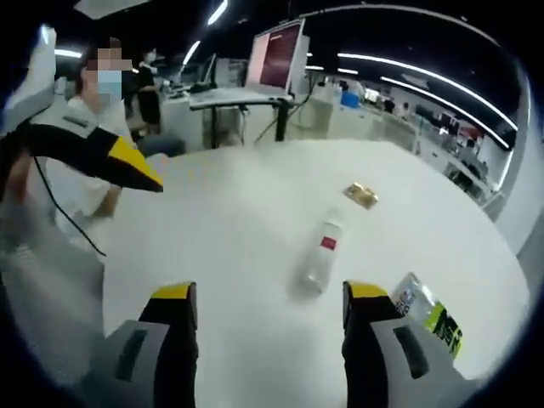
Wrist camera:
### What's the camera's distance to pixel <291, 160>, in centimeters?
40.5

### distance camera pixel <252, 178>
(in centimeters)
32.3

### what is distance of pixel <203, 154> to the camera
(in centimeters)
39.7

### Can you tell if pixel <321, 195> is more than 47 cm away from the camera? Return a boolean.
false

